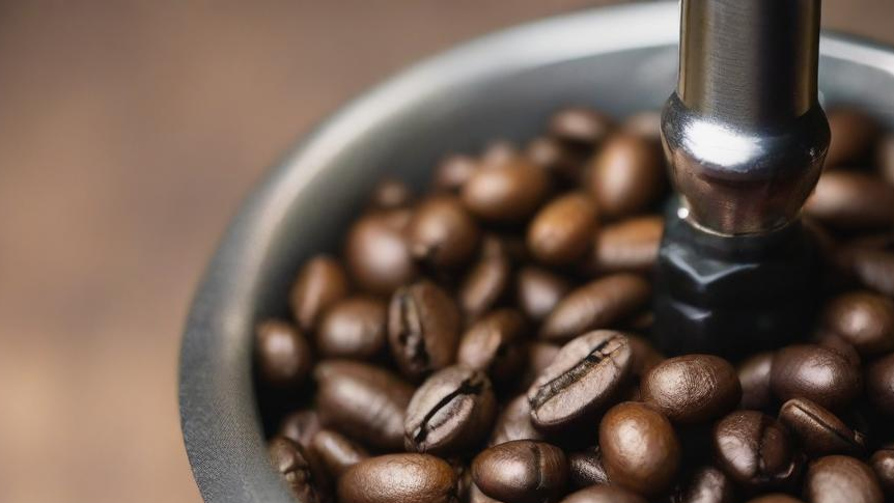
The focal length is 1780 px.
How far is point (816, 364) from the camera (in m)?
0.170
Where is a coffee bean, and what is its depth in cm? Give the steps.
Pixel: (400, 491)
Endpoints: (336, 487), (455, 495)
Size in the image = √((455 - 336)² + (495 - 487)²) = 119 px
Actual size ≈ 1.1 cm
Depth = focal length · actual size / size in the image = 1780 · 1.1 / 119 = 16.5 cm
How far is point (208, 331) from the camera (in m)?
0.179
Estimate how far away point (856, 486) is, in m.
0.160
